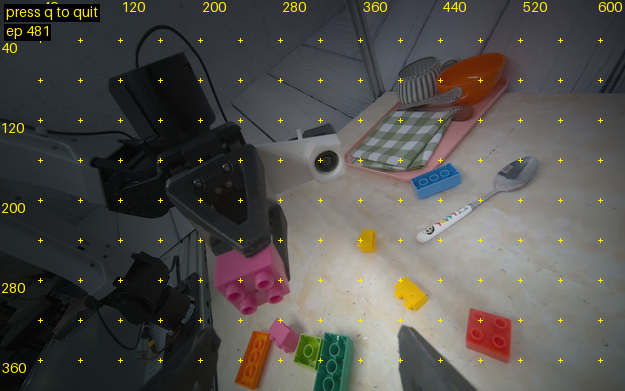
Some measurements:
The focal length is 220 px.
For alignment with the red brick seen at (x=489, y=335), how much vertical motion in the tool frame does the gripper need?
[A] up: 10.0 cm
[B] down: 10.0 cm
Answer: B
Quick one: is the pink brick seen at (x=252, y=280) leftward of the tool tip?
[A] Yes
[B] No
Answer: A
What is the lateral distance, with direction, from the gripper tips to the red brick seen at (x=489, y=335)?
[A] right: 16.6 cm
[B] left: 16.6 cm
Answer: A
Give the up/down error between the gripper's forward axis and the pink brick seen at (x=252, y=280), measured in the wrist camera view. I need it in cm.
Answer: up: 0.9 cm
